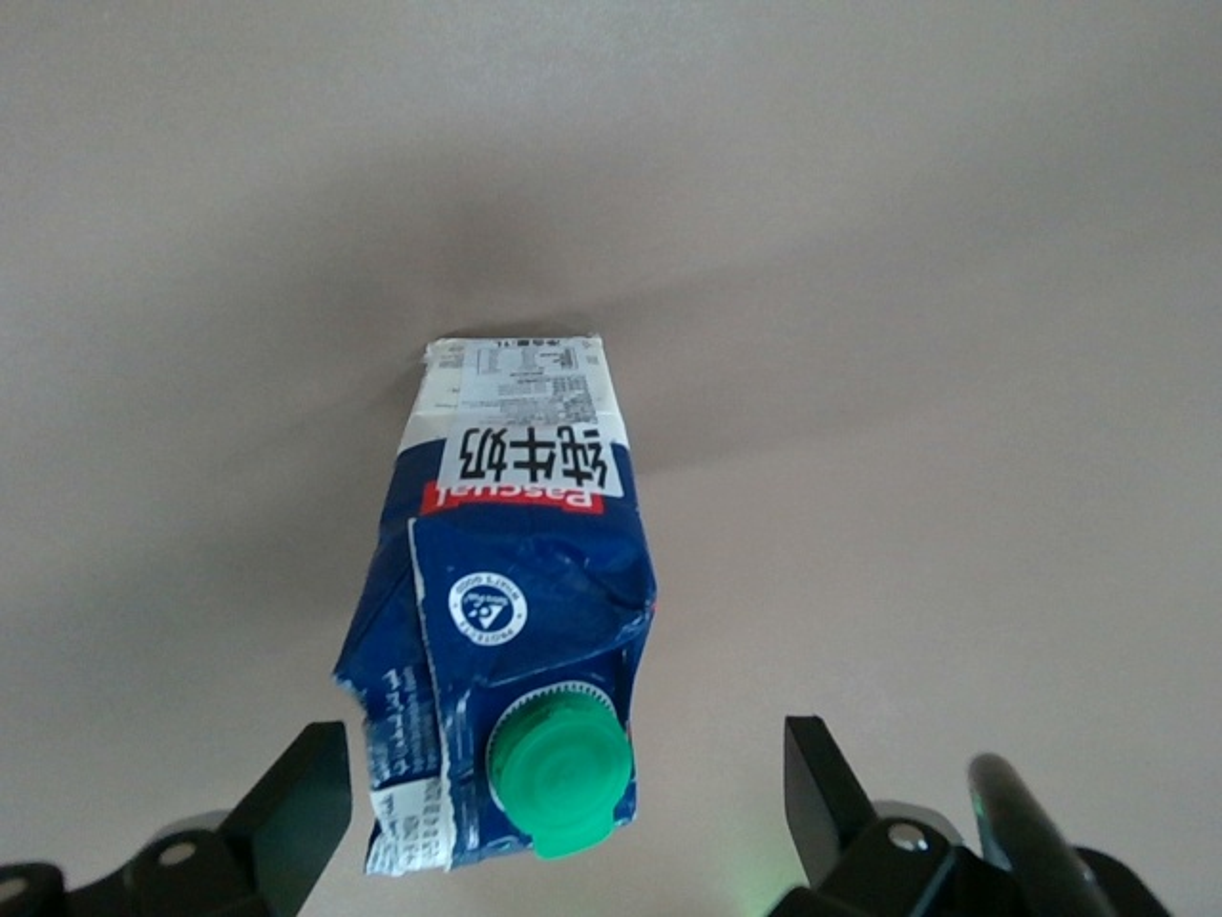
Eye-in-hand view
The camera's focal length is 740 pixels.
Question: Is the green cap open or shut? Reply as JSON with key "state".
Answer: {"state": "shut"}

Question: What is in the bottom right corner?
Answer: a black gripper finger

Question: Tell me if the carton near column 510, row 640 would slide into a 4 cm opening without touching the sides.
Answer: no

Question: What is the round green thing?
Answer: a screw cap

